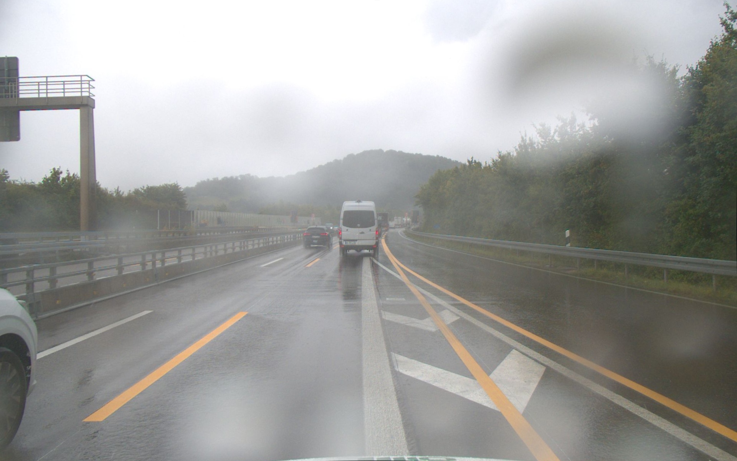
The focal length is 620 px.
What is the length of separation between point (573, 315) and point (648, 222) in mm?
4551

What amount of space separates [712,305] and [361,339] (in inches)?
387

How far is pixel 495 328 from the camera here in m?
9.27

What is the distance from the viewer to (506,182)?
42879mm

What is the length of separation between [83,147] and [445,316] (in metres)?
26.7

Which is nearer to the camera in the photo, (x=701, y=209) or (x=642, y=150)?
(x=701, y=209)

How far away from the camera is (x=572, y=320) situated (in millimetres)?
22146

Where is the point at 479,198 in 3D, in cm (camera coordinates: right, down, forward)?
(876, -226, 5192)

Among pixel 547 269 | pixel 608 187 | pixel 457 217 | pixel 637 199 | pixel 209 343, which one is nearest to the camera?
pixel 209 343

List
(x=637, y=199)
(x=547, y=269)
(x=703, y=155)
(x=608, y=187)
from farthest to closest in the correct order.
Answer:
(x=608, y=187) → (x=637, y=199) → (x=547, y=269) → (x=703, y=155)

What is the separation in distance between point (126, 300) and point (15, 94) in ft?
81.1

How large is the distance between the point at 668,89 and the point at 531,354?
1790cm

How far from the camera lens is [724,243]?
20.5 metres

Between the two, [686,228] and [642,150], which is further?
[642,150]

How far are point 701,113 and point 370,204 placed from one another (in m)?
15.0

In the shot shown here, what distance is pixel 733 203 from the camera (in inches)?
842

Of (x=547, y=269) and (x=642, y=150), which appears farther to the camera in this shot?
(x=642, y=150)

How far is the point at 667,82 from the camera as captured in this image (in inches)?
1048

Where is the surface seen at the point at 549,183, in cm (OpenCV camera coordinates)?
(976, -231, 3465)

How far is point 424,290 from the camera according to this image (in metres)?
14.6

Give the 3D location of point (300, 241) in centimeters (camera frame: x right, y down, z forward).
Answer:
(-573, 109, 4786)

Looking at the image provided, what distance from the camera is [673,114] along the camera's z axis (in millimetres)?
21697

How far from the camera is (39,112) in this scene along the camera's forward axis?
32102mm
